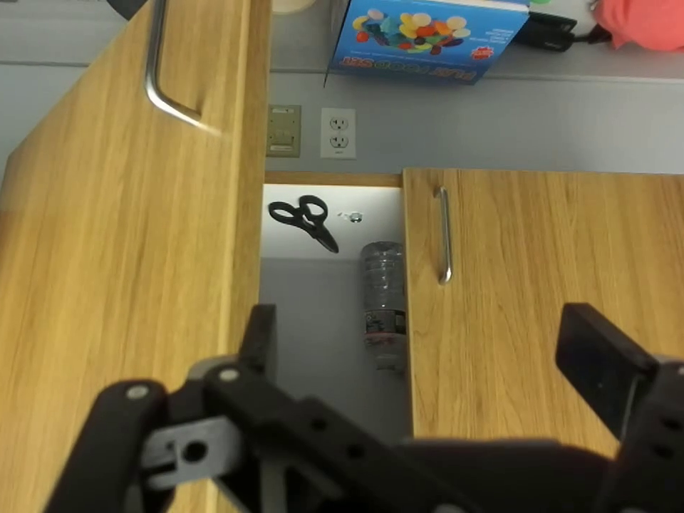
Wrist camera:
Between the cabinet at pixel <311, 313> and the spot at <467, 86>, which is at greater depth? The spot at <467, 86>
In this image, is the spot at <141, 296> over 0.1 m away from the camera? Yes
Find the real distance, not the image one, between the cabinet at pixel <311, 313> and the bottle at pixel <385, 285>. Around 0.130 m
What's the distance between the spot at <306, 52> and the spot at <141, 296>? Around 0.911 m
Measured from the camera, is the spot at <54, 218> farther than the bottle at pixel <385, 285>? No
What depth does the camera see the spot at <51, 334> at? Around 0.339 m
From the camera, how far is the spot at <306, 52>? Around 1.063 m
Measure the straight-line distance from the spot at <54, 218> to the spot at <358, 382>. Around 0.526 m
